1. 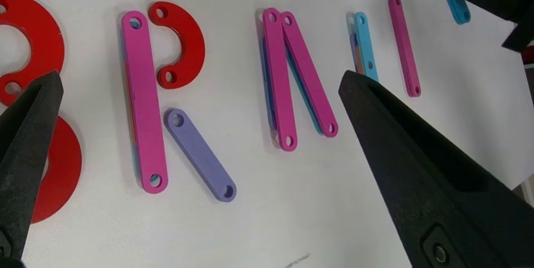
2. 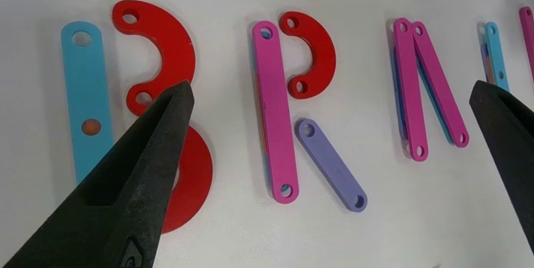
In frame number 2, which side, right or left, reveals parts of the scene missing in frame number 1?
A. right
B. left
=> B.
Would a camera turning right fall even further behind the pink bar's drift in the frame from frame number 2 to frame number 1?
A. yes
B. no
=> A.
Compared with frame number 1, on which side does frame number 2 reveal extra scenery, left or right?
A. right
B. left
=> B.
